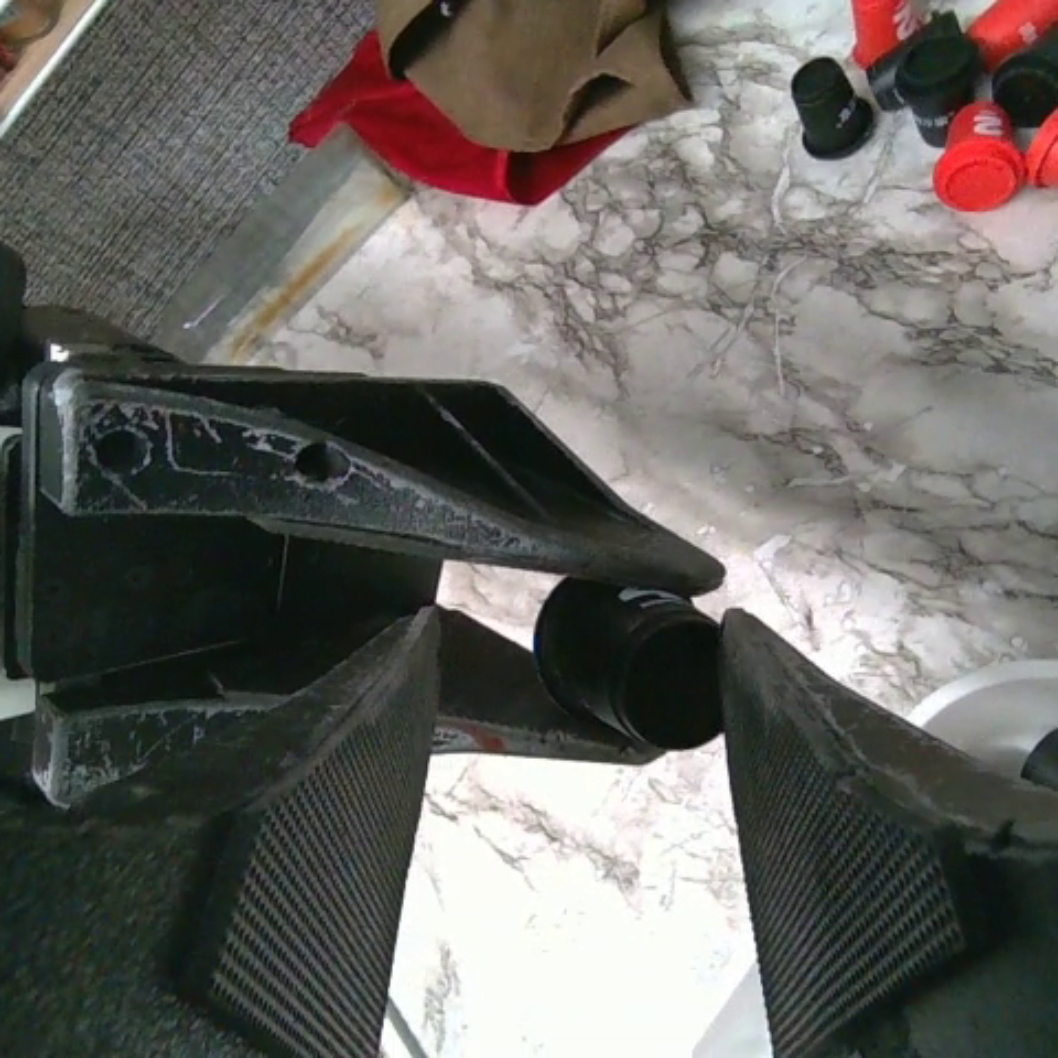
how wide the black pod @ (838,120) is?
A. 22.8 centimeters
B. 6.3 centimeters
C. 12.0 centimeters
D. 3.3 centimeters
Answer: D
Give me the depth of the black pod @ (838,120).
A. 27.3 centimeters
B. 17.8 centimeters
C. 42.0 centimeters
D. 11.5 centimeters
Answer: C
